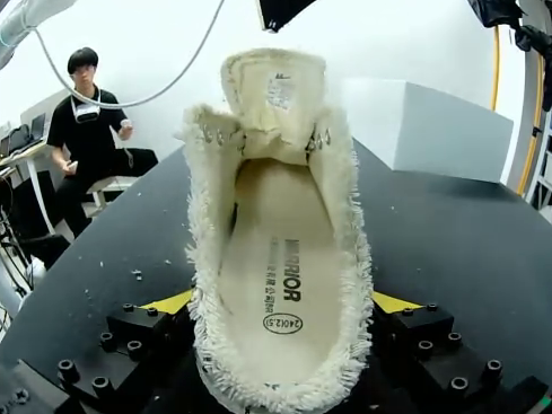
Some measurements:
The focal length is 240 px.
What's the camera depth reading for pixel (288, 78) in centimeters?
About 15.7 cm from the camera.
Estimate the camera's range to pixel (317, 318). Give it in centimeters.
Depth: 9.8 cm.
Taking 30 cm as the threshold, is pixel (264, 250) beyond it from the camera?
no
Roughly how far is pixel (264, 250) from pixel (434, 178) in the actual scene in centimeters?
My estimate is 32.2 cm.
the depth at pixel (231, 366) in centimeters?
6.7 cm, roughly.
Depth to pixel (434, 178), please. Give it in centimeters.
About 31.7 cm.
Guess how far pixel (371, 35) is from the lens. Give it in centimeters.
Roughly 105.9 cm.
